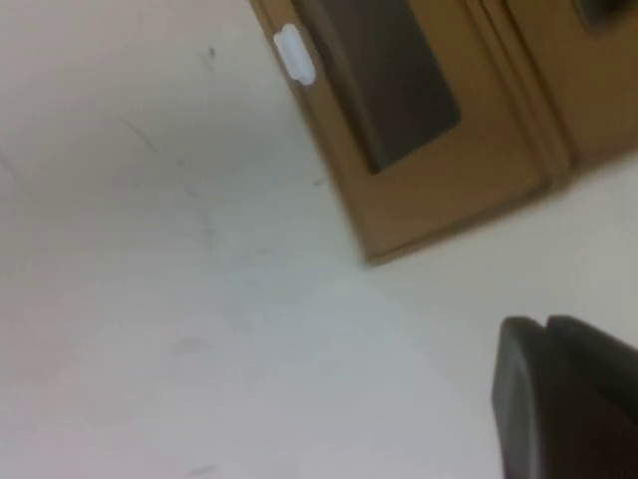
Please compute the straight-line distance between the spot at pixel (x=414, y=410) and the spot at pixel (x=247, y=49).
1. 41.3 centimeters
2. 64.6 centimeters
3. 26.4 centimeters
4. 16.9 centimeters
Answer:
3.
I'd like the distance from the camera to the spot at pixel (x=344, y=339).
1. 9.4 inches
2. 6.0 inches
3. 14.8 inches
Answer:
3.
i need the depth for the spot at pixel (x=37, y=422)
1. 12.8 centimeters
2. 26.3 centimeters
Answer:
2.
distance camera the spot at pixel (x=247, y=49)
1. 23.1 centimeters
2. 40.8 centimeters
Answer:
2.
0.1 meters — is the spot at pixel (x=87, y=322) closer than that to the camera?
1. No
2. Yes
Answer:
1.
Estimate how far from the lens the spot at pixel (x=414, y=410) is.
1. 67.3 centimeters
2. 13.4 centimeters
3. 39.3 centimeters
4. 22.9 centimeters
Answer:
3.
